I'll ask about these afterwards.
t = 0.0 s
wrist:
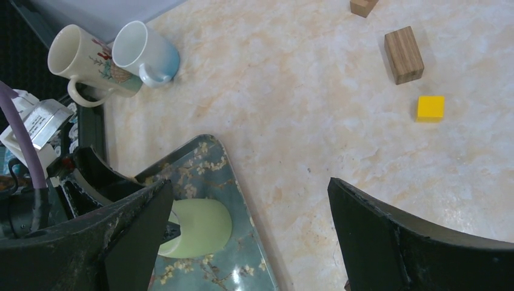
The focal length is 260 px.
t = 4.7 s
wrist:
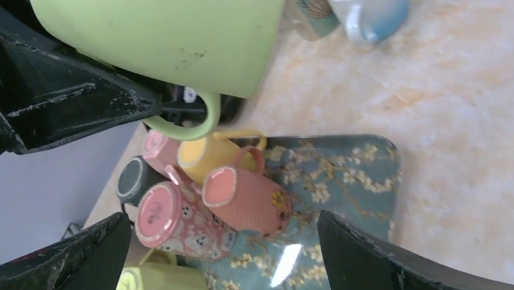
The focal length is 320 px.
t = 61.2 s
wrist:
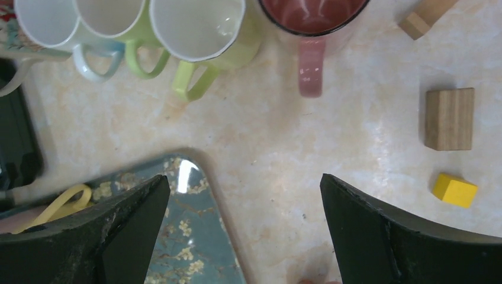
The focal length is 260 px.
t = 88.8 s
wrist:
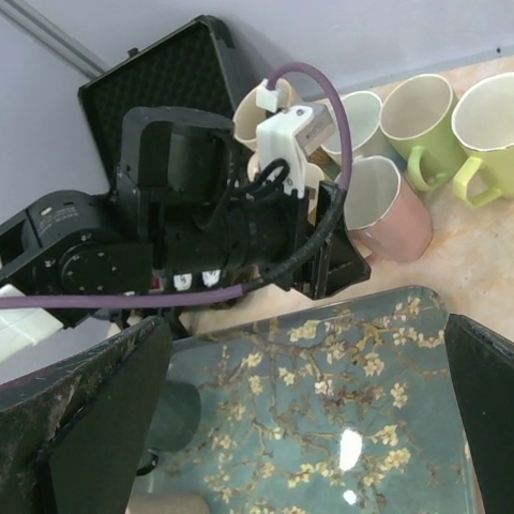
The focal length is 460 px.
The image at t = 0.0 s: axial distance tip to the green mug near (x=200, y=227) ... 6 cm
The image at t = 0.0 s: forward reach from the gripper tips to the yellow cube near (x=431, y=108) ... 14 cm
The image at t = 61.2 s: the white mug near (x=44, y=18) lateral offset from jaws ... left by 23 cm
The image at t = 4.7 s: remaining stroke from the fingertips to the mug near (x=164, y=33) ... 4 cm
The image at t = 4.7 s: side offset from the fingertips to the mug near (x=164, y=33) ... left by 2 cm
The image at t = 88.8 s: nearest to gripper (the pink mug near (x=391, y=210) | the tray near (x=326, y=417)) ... the pink mug
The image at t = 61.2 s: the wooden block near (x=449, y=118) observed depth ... 24 cm
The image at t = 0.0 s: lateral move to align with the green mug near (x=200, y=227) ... left by 7 cm
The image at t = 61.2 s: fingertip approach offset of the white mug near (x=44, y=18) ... 21 cm
